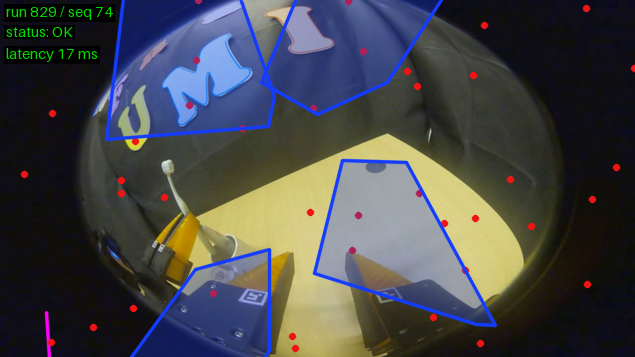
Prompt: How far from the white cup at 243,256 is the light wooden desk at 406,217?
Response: Somewhere around 11.4 inches.

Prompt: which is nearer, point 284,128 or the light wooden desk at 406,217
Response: That would be the light wooden desk at 406,217.

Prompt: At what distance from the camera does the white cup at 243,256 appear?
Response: Somewhere near 9.2 inches.

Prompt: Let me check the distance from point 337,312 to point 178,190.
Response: I get 30.4 inches.

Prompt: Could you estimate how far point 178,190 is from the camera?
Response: The depth is 21.6 inches.

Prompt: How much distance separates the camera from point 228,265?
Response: Estimated at 8.4 inches.

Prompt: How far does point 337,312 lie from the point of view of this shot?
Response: I'd estimate 6.8 inches.

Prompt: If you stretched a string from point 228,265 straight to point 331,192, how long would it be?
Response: I'd say 11.1 inches.

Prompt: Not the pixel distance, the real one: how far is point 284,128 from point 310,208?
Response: approx 11.3 inches

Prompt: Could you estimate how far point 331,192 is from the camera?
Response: Roughly 15.1 inches.

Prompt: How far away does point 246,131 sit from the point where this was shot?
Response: Around 17.3 inches.

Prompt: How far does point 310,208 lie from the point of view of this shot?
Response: 14.4 inches, roughly.

